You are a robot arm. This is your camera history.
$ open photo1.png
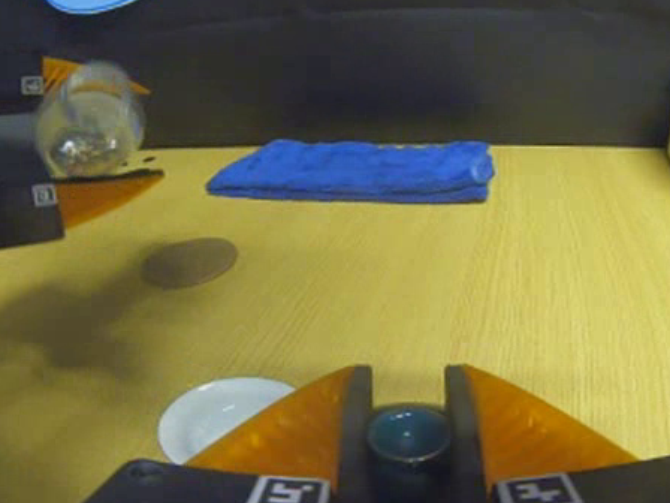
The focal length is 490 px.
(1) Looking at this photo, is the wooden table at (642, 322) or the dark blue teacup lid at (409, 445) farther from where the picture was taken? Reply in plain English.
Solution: The wooden table is further.
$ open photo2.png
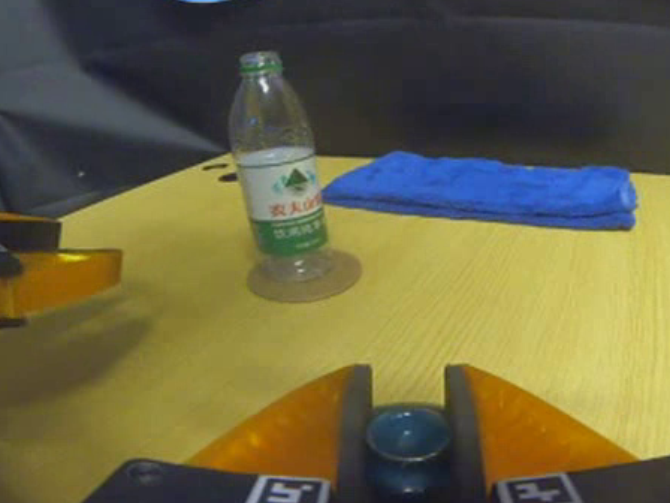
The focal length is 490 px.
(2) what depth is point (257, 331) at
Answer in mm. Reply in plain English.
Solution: Around 371 mm.
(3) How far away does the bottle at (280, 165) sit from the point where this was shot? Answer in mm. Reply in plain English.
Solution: Roughly 366 mm.
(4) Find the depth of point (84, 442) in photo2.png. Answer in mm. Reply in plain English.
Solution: Estimated at 264 mm.
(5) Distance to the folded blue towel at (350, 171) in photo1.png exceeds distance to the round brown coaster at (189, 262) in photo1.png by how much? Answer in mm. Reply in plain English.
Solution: About 108 mm.
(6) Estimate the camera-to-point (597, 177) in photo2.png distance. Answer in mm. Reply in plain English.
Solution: Close to 508 mm.
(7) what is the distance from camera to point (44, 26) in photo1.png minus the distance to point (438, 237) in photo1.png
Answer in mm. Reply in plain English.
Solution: 168 mm farther.
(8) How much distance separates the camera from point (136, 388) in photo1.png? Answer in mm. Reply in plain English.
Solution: I'd say 339 mm.
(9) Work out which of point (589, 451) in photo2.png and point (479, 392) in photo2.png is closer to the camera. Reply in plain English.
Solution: Looks like point (589, 451) in photo2.png.
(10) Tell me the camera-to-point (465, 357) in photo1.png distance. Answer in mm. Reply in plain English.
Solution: About 329 mm from the camera.
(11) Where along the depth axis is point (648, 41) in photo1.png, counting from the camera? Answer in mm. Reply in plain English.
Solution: That's 471 mm.
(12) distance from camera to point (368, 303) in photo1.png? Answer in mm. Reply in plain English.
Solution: It's 402 mm away.
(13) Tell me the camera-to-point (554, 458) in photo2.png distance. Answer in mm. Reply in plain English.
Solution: 84 mm or so.
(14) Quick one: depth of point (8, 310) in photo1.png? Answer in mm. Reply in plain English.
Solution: 449 mm, roughly.
